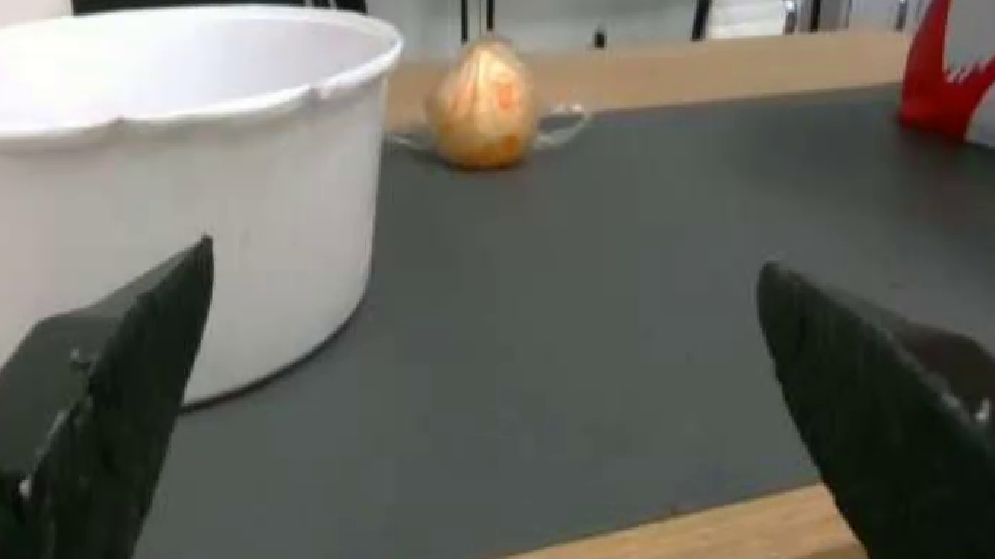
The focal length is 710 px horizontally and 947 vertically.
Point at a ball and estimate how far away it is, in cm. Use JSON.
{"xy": [483, 105], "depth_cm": 47.8}
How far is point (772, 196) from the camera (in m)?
0.442
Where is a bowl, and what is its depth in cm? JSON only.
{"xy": [124, 152], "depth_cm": 22.3}
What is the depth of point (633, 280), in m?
0.356
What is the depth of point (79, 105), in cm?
39.4
